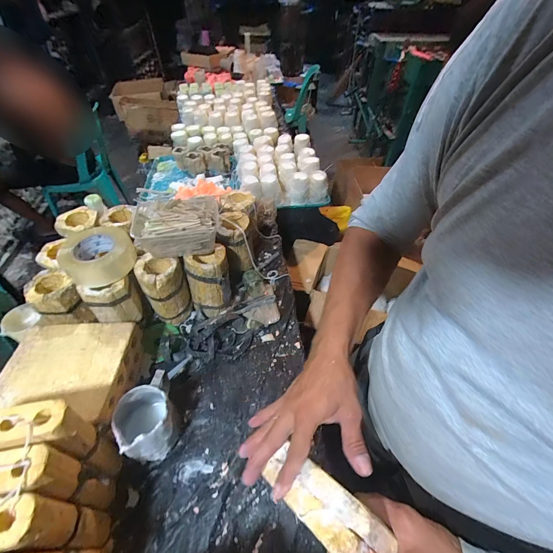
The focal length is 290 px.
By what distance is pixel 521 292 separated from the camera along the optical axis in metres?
0.190

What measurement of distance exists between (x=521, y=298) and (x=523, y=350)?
1.38 inches

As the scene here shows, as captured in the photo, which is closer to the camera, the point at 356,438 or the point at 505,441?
the point at 505,441

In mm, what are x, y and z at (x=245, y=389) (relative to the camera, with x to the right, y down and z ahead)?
(-63, 230, 586)

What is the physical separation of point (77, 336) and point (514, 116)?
680 millimetres

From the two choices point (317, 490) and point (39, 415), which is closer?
point (317, 490)

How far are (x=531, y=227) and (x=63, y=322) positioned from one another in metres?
0.732

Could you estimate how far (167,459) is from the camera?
50.9cm

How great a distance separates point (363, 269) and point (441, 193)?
6.67 inches

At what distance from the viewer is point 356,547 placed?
0.241 meters

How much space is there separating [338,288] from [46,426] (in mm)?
413

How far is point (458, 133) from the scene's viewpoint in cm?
23.8

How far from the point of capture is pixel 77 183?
1.730 metres

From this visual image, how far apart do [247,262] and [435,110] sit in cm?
54.0

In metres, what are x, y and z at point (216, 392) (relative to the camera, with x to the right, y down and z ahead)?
(-0.120, 0.235, 0.582)

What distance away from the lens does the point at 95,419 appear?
0.452 m

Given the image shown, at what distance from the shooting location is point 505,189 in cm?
19.5

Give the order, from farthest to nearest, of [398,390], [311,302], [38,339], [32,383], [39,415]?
[311,302]
[38,339]
[32,383]
[39,415]
[398,390]

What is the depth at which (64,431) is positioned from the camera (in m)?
0.370

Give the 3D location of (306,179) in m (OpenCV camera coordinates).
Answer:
(0.104, -0.333, 0.989)

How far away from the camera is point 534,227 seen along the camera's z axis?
0.179m

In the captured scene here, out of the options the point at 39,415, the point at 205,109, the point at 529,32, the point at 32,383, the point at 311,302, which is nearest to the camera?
the point at 529,32

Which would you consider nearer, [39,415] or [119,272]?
[39,415]
